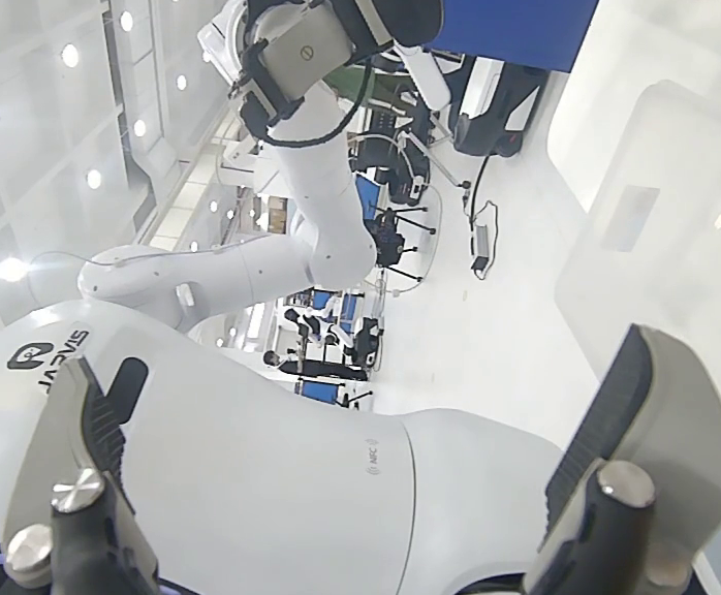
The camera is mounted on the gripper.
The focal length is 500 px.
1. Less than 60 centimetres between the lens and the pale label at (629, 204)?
Yes.
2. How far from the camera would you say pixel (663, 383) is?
I'd say 8.7 centimetres.
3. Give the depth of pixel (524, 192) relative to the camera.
Around 236.5 centimetres.
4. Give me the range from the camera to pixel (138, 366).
Close to 42.0 centimetres.
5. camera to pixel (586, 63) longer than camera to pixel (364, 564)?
Yes.
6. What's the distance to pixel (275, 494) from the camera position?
I'd say 41.4 centimetres.
